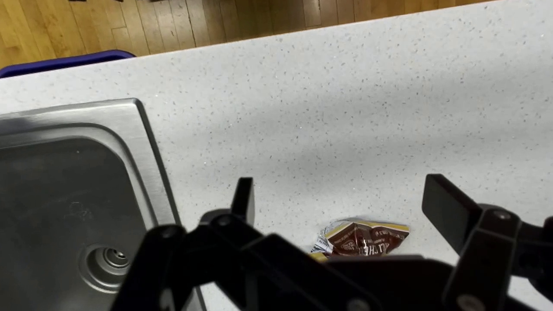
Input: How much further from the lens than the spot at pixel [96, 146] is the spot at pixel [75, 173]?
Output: approx. 14.4 cm
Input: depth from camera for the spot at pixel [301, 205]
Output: approx. 40.3 cm
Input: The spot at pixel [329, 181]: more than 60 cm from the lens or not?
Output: no
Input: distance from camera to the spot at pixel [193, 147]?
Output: approx. 37.8 cm
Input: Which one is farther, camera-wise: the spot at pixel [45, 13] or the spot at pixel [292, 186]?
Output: the spot at pixel [45, 13]
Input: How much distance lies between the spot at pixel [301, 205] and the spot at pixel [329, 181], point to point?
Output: approx. 4.8 cm
